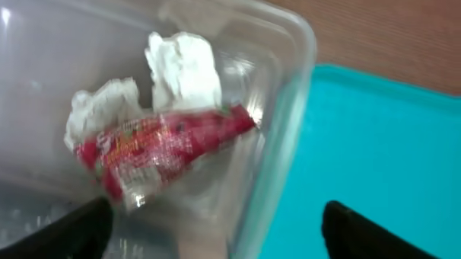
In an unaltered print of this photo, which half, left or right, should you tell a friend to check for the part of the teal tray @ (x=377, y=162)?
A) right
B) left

A

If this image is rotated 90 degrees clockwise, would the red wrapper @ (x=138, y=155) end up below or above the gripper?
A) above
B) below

A

